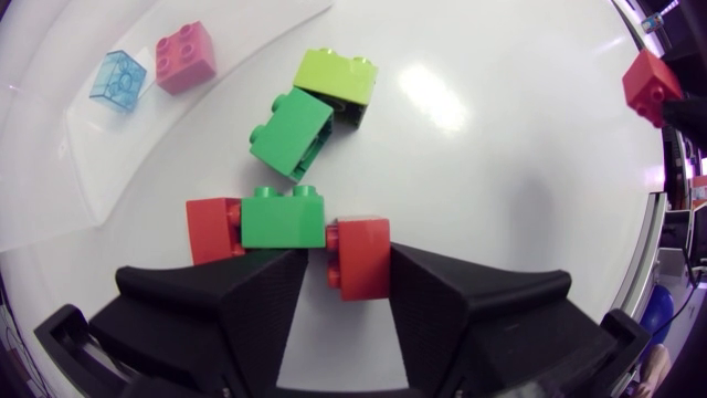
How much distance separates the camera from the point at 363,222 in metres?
0.09

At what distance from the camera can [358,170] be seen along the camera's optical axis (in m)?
0.12

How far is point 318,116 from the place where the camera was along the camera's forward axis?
0.09 meters

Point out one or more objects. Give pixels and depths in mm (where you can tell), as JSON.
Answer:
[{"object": "lime brick", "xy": [335, 81], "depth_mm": 94}, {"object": "translucent blue brick", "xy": [117, 81]}, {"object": "table", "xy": [498, 166], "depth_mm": 128}, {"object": "dark green brick", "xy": [289, 132], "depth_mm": 92}, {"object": "outer red brick", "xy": [213, 230], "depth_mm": 88}, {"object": "pink brick", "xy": [186, 55], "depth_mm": 98}]

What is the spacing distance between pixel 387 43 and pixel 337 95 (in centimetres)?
6.6

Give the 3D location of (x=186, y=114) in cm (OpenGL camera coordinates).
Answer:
(-9.1, 3.8, -12.2)

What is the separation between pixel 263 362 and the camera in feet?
0.18

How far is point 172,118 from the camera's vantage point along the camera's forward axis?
120mm

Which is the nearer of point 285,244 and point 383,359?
point 285,244

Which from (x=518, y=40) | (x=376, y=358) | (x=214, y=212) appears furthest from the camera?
(x=518, y=40)

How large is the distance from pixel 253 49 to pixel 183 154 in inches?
2.85

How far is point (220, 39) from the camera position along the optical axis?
0.12m

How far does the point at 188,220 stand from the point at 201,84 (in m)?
0.08

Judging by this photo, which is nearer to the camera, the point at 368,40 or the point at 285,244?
the point at 285,244

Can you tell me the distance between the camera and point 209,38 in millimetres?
120

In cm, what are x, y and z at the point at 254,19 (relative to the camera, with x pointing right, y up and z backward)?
(-5.6, 10.2, -12.8)

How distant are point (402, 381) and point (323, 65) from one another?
0.18 meters

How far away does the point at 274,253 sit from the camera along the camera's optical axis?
0.276 feet
